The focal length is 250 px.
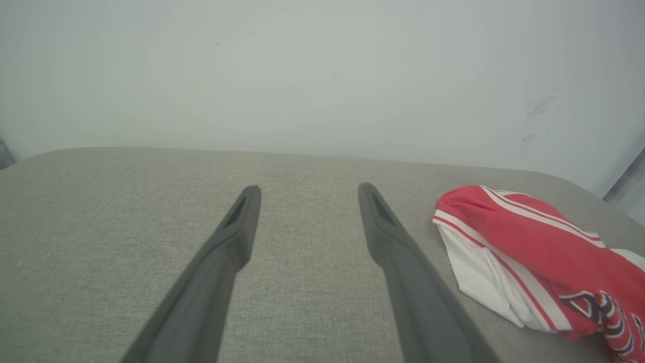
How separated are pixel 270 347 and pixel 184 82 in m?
0.556

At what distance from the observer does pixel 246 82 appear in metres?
0.551

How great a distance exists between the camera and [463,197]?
28.0 centimetres

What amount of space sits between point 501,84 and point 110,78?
36.49 inches

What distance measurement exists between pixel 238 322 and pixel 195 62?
0.526m

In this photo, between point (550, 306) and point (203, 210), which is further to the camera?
point (203, 210)

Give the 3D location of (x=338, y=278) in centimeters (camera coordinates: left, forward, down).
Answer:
(-1.7, 23.3, 9.9)

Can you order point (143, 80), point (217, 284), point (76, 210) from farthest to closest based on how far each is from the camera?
1. point (143, 80)
2. point (76, 210)
3. point (217, 284)

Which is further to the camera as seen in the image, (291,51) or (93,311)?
(291,51)

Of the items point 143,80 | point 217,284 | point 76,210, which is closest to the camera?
point 217,284

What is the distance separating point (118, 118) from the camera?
22.19 inches

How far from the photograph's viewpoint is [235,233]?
0.251ft

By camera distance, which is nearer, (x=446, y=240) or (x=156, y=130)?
(x=446, y=240)

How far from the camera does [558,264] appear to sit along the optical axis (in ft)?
0.642

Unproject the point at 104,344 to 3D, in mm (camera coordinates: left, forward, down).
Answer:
(155, 166, 123)

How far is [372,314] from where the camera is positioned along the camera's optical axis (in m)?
0.208

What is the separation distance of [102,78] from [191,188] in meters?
0.425

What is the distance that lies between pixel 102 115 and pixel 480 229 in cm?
76.8

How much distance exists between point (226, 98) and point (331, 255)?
0.464 m

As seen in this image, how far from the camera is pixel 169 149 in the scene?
43.7 cm

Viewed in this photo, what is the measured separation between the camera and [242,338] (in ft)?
0.595

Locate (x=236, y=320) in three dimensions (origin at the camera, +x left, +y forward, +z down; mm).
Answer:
(66, 190, 116)

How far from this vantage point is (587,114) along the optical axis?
687mm
